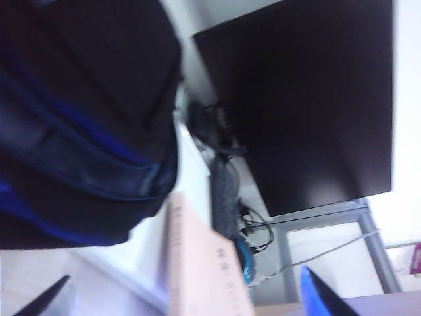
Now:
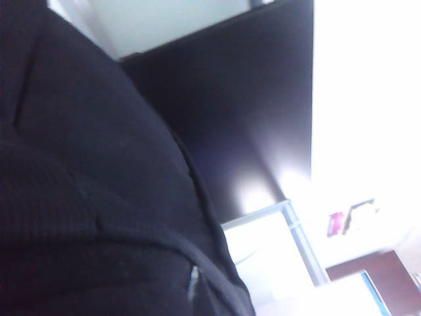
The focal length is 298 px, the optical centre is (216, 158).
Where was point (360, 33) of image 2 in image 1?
out of view
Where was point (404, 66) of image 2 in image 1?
out of view
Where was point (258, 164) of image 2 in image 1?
[340, 164]
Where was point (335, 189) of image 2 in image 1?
out of view
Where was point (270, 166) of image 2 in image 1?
[352, 166]
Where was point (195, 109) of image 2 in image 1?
[284, 94]
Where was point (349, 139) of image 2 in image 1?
out of view
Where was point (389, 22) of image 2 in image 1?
out of view
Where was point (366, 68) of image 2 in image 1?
out of view
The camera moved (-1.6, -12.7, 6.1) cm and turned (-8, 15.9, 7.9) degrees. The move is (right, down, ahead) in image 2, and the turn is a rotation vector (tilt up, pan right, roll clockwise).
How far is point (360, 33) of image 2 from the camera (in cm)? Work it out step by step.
Same point in image 1: out of view, so can't triangulate
Depth ≈ 64.5 cm
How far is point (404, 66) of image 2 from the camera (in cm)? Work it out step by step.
Same point in image 1: out of view, so can't triangulate
Depth ≈ 75.9 cm
